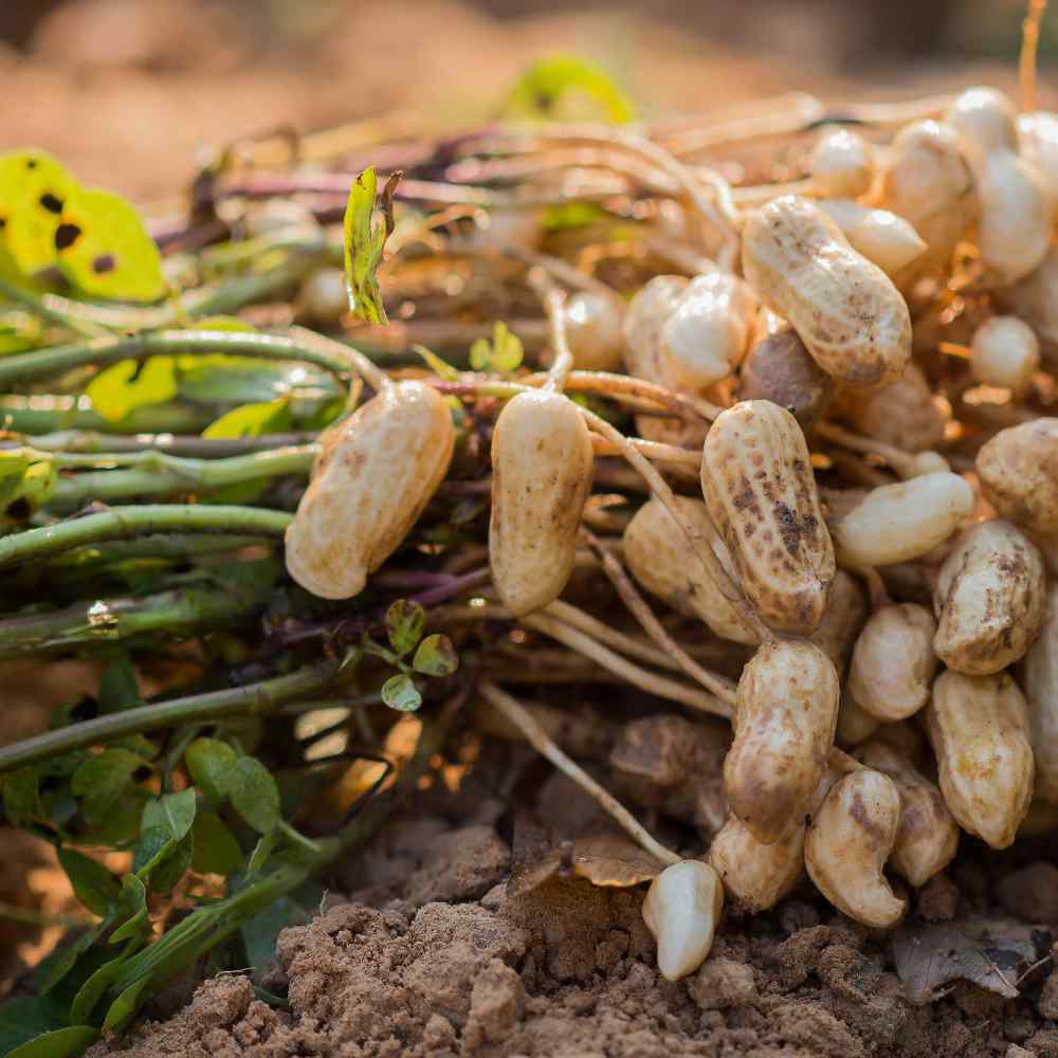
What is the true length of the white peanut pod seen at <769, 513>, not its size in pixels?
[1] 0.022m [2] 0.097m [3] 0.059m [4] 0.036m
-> 4
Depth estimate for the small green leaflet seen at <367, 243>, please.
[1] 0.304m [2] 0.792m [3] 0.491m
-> 1
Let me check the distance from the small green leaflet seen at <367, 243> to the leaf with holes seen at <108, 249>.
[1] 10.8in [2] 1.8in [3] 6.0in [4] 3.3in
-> 4
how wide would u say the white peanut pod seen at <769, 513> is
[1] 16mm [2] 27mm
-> 1
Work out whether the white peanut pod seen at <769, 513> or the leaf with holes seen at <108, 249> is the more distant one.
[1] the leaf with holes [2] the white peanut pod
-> 1
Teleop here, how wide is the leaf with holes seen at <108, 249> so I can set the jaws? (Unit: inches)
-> 0.7in
